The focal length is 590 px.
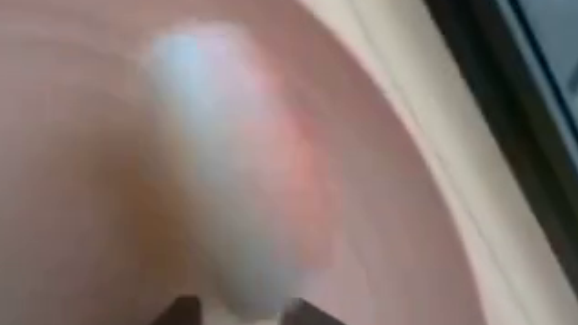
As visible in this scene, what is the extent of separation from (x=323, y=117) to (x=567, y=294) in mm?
132

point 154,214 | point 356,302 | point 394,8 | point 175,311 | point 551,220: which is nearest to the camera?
point 175,311

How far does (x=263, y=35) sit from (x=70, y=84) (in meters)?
0.054

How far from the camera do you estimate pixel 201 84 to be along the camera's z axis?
0.099 meters

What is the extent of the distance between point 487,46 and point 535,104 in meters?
0.024

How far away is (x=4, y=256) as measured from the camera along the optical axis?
93 millimetres

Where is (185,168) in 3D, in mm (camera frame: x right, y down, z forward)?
(-17, 1, 97)

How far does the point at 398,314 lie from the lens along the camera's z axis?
0.162 m

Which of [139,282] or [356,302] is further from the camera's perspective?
[356,302]

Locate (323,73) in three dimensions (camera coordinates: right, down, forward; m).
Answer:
(0.008, -0.023, 0.161)

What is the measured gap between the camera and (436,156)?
0.190 metres

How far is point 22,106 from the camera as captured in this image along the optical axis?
0.102 metres

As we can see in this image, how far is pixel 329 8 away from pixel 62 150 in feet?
0.300

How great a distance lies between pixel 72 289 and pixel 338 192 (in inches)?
3.02

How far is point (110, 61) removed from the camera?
0.378ft

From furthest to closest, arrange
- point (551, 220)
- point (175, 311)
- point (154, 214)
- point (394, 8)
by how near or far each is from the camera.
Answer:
point (551, 220), point (394, 8), point (154, 214), point (175, 311)

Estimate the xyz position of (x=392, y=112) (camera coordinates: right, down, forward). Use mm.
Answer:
(29, -14, 179)

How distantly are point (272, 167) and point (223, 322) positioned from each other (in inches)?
1.50

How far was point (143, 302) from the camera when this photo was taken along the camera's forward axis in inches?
4.29

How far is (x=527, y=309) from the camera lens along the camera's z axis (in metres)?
0.209

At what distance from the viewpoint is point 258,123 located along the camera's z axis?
100 millimetres

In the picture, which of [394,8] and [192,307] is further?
[394,8]

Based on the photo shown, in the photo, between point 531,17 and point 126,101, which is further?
point 531,17
